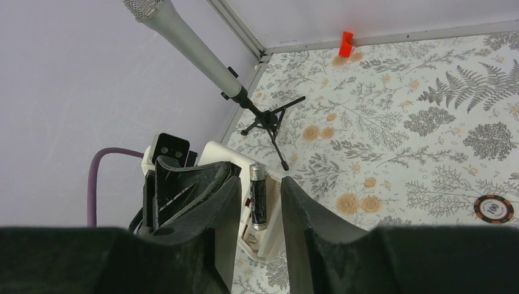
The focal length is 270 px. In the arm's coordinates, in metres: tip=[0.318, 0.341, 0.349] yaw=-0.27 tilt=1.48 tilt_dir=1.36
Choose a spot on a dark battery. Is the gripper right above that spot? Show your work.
Dark battery: pixel (256, 168)
Going straight down, the gripper lands at: (394, 269)
Offset right in the image: about -0.006 m
Offset up in the image: about 0.013 m
Image right, in the arm's axes = (cos(yaw), sin(yaw)) = (cos(-0.27), sin(-0.27)) = (0.964, -0.267)
Image up, in the arm's axes = (-sin(yaw), cos(yaw)) = (0.267, 0.964)
Move = offset right * image right + offset up * image up = -0.006 * (0.964, -0.267) + 0.013 * (0.267, 0.964) = (-0.002, 0.014) m
New position = tip + move = (0.318, 0.341) + (-0.002, 0.014) = (0.316, 0.355) m
Distance to move = sqrt((-0.002)^2 + 0.014^2) = 0.014 m
Lined up (within 0.02 m)? 0.014 < 0.02, so yes
